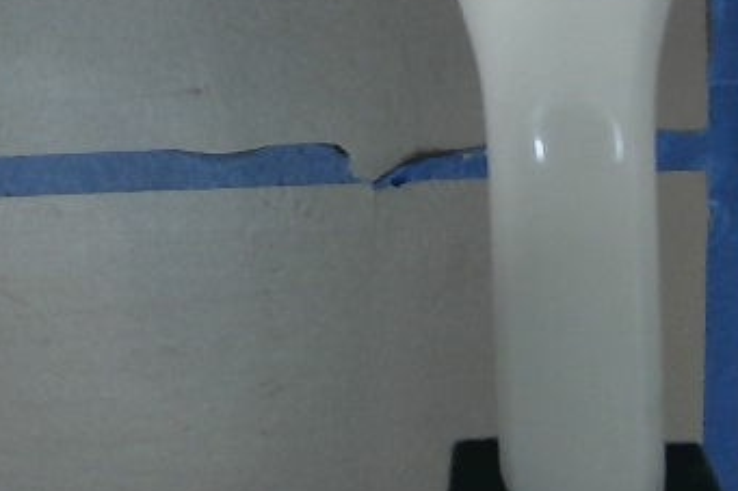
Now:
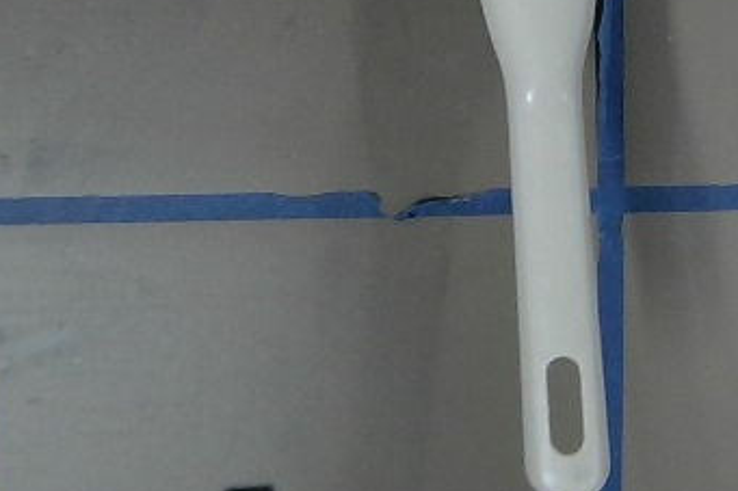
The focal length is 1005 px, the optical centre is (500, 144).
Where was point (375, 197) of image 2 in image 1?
[339, 153]
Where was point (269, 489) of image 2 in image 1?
on the gripper
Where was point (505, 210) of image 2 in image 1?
hidden
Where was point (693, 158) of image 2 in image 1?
out of view
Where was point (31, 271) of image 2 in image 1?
out of view
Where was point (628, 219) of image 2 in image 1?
out of view
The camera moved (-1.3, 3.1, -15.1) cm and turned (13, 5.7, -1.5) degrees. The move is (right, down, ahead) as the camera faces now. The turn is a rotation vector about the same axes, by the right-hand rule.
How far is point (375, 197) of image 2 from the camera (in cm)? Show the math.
Same point in image 1: (339, 153)
Lens distortion: small
Without the rotation = (339, 153) rotated by (-13, -5.7, 1.5) degrees = (225, 383)
Shift in y = 383 - 197 = 186 px
Pixels from centre = 383 - 144 = 239 px
Depth = (focal length * move down - pixels from centre * move ahead) / shift = (1005 * 3.1 - 239 * (-15.1)) / 186 = (3115.5 - (-3608.9)) / 186 = 6724.4 / 186 = 36.2 cm
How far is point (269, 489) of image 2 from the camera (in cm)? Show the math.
Same point in image 1: it moves with the camera, so can't triangulate
Depth: about 14.5 cm
